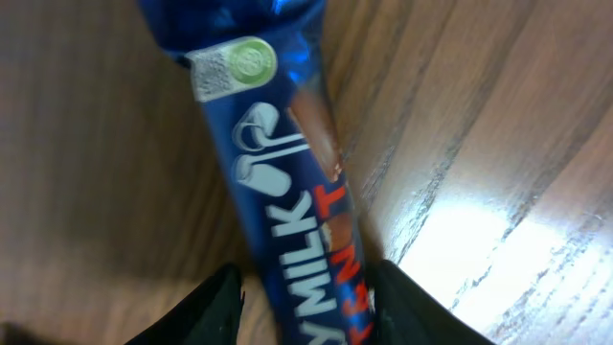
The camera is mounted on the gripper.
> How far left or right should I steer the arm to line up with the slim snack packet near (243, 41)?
Left: 0.5 inches.
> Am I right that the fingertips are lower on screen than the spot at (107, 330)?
No.
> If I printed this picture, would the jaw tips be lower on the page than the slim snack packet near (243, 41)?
Yes.
